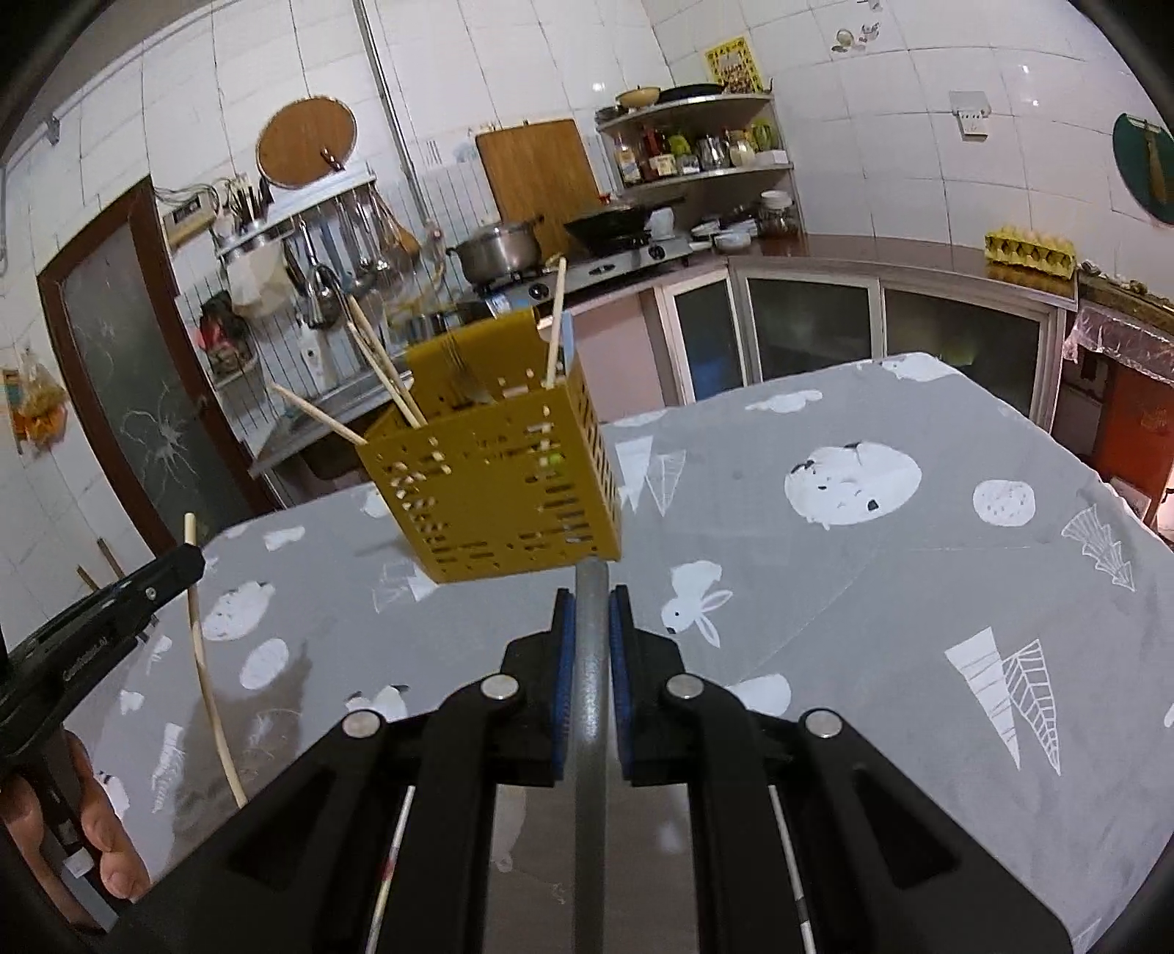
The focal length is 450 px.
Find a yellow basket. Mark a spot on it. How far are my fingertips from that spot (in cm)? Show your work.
Where the fingertips would meet: at (592, 606), depth ≈ 12.9 cm
Yellow basket: at (499, 488), depth ≈ 28.4 cm
Ahead = object depth - fingertip depth = 28.4 - 12.9 = 15.5 cm
Right of the fingertips ≈ -5.8 cm
Down from the fingertips ≈ -3.2 cm
Distance = √(ahead² + right² + down²) = √(15.5² + (-5.8)² + (-3.2)²) = 16.9 cm
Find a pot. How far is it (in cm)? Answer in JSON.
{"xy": [499, 249], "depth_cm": 115.4}
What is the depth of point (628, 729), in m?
0.067
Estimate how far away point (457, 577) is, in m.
0.331
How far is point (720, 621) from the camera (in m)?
0.238
